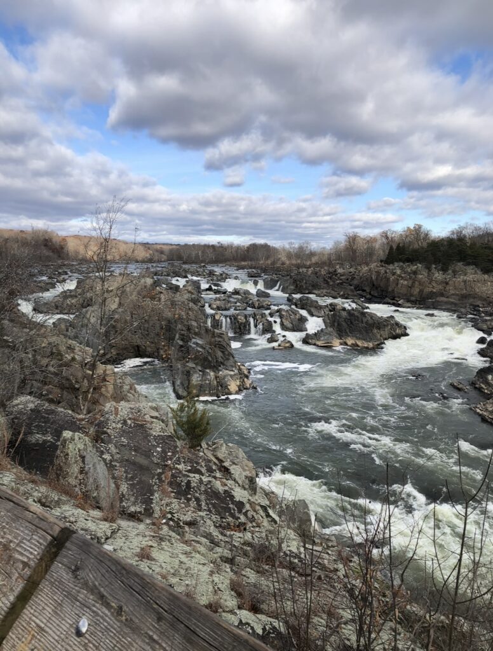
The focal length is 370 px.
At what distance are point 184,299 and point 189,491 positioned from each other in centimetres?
2051

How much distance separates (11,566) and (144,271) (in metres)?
11.5

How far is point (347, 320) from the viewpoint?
31203 mm

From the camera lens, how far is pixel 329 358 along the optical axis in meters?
26.2

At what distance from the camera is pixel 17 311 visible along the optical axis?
10930 mm

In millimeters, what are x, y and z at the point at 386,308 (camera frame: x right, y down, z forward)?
(16410, -2047, 43219)

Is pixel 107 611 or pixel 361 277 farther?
pixel 361 277

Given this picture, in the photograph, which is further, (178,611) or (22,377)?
(22,377)

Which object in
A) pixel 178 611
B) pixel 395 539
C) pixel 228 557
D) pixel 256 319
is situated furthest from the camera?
pixel 256 319

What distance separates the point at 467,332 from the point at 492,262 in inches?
1086

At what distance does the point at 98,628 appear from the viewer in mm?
1104

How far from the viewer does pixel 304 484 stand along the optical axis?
453 inches

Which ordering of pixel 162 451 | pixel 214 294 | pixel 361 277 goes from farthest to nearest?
pixel 361 277
pixel 214 294
pixel 162 451

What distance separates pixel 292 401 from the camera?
1861 cm

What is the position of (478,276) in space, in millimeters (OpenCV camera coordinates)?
(29287, -6130, 46531)

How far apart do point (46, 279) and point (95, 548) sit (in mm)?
52125

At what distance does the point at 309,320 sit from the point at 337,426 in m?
19.7

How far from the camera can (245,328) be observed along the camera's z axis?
32375mm

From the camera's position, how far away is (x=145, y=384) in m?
19.9

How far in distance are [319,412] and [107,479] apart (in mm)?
12763

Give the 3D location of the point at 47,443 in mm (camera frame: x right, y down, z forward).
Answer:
(-3372, 1995, 6246)

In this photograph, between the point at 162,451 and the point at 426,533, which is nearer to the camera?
the point at 162,451

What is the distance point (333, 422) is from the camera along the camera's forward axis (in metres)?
16.2
